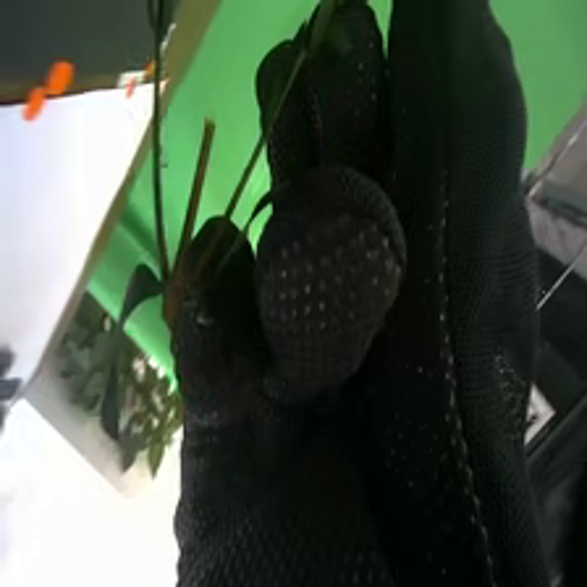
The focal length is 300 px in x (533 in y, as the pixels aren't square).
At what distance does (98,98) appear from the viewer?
18.0 cm

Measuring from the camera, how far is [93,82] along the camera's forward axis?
0.168 meters

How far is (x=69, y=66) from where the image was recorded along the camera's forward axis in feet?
0.471

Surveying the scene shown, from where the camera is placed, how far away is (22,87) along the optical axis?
12.6 cm

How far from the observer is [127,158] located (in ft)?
0.886

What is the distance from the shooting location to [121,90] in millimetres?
201

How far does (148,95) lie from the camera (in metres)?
0.242

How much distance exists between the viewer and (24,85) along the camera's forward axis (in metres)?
0.126
